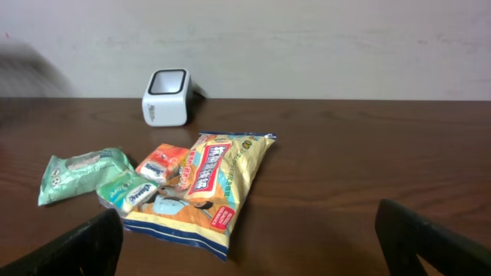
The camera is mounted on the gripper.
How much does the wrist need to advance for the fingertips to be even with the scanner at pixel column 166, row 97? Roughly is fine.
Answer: 40 cm ahead.
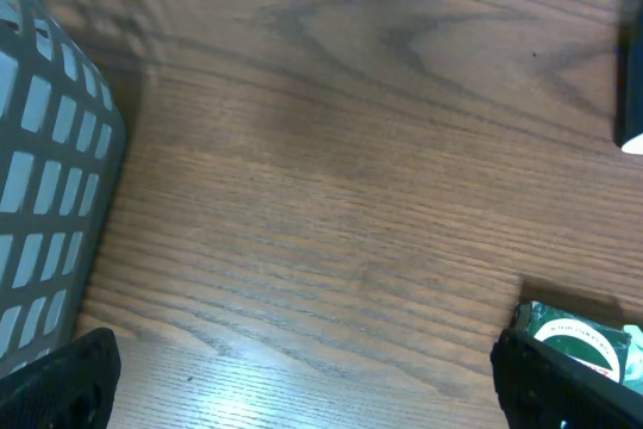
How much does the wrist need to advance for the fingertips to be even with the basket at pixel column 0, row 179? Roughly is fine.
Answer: 7 cm ahead.
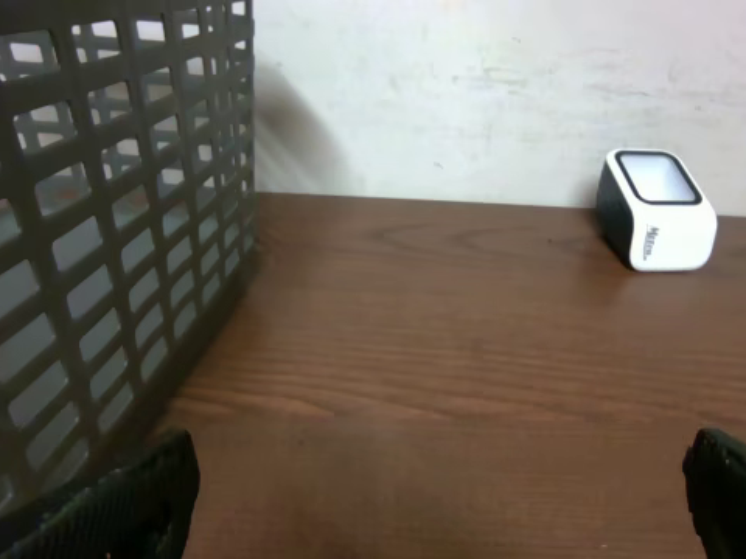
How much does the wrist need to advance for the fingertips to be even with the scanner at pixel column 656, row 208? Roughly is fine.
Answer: 38 cm ahead.
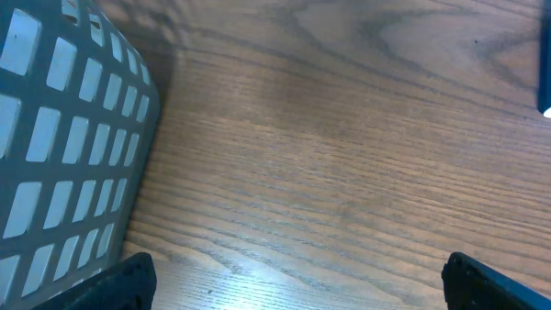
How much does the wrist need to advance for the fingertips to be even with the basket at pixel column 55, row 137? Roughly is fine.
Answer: 7 cm ahead.
